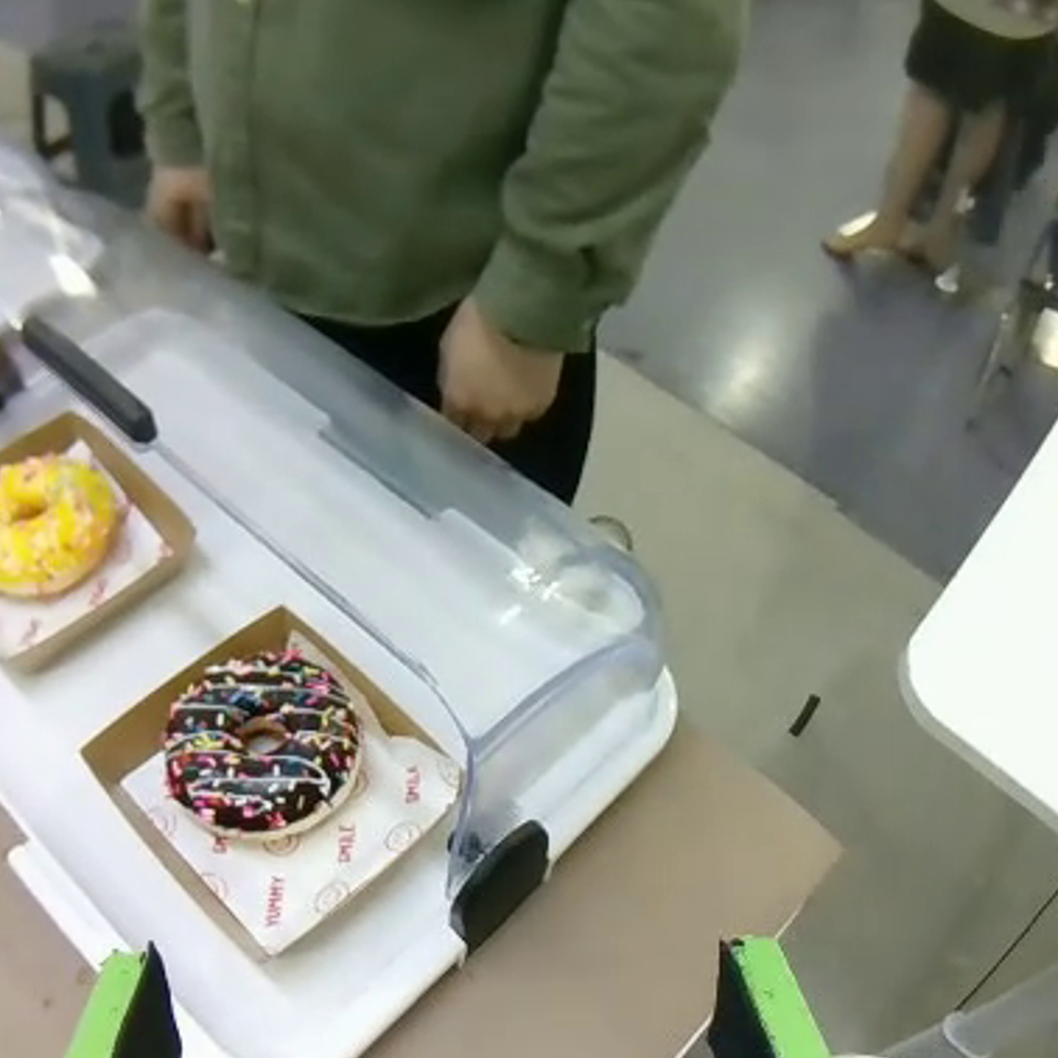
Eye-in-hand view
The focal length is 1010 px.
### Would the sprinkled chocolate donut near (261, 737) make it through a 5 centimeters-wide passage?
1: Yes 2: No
2

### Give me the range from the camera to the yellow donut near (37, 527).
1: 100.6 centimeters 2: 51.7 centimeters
2

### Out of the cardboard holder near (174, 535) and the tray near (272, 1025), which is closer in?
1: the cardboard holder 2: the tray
2

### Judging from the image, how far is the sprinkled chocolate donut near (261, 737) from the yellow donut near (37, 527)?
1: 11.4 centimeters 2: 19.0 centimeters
2

